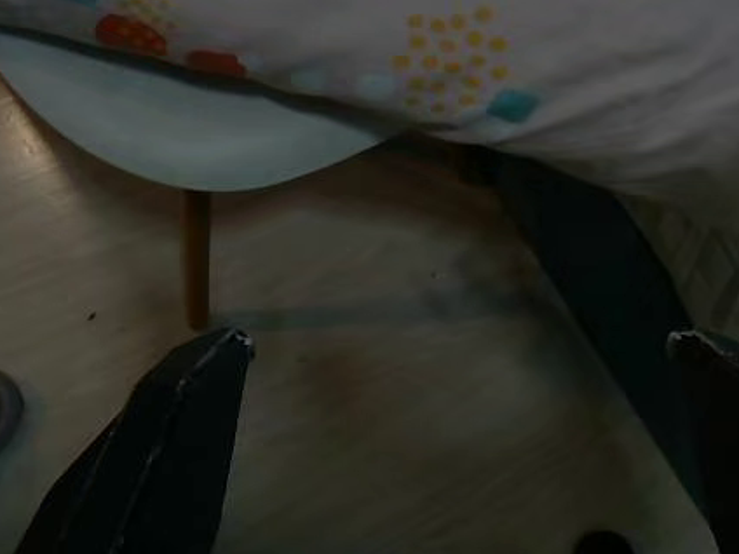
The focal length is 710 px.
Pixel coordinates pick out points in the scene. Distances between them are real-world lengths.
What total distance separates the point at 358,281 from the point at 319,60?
471 mm

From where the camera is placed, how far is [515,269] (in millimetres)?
856

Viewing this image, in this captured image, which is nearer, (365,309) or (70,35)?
(70,35)

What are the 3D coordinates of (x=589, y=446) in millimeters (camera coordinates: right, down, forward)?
(251, 194, 797)

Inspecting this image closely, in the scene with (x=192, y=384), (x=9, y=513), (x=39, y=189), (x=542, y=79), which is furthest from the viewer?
(x=39, y=189)

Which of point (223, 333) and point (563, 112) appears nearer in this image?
point (223, 333)

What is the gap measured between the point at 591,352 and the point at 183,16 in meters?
0.64

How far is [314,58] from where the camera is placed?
0.36 metres

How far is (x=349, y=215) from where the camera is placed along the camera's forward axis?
849mm

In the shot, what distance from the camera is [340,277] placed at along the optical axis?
0.82 metres

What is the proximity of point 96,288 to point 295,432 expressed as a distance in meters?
0.26

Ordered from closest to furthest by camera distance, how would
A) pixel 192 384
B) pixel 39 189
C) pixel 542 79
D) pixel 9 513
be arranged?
1. pixel 192 384
2. pixel 542 79
3. pixel 9 513
4. pixel 39 189

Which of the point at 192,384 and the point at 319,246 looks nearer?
the point at 192,384

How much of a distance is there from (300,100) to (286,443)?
0.41 metres

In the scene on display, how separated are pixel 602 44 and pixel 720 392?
0.31m

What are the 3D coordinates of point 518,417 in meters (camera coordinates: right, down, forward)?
(0.168, 0.159, 0.796)

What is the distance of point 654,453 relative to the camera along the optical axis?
802 mm

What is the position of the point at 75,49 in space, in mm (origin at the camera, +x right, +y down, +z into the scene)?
(-163, -127, 404)

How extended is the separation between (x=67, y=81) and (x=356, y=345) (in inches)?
17.88

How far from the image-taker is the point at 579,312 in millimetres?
835

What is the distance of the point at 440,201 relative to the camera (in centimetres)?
87.3

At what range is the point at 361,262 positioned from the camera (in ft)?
2.72

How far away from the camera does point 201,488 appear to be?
0.09 meters
